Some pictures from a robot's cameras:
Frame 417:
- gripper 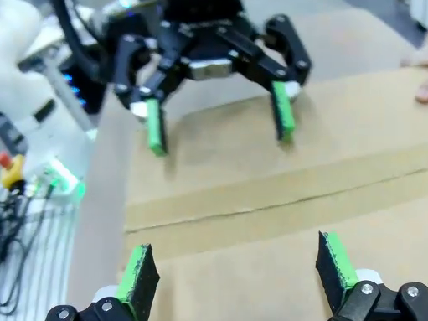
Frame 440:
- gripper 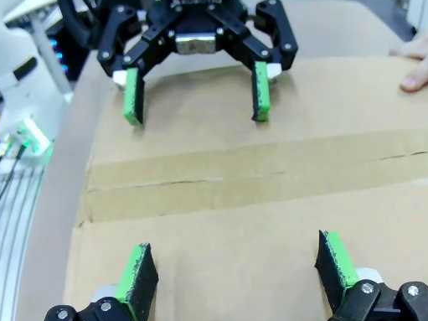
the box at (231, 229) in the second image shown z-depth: 17 cm
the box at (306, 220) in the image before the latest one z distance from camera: 18 cm
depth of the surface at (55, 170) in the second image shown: 36 cm
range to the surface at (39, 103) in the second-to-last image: 50 cm
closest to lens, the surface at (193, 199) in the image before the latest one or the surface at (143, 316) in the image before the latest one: the surface at (143, 316) in the image before the latest one
